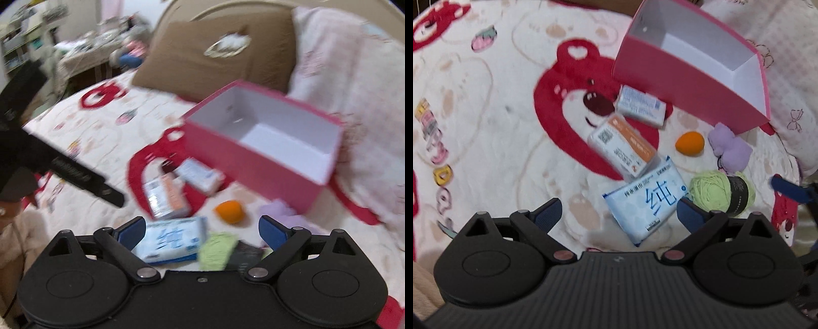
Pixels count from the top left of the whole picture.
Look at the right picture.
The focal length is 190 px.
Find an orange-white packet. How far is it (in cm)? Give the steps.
Pixel: (623, 149)
Edge pixels: (599, 125), (646, 171)
Apparent size = √((646 - 599)² + (171 - 125)²) = 66 px
True size ≈ 8.8 cm
Depth = focal length · true size / apparent size = 190 · 8.8 / 66 = 25.3 cm
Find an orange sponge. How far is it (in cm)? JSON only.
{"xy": [689, 142], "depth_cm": 28.6}
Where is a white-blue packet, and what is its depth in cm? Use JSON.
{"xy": [640, 106], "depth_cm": 28.3}
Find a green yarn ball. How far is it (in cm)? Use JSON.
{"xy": [721, 192], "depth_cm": 23.1}
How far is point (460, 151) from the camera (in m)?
0.20
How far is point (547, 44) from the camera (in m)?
0.29
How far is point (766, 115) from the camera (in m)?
0.26
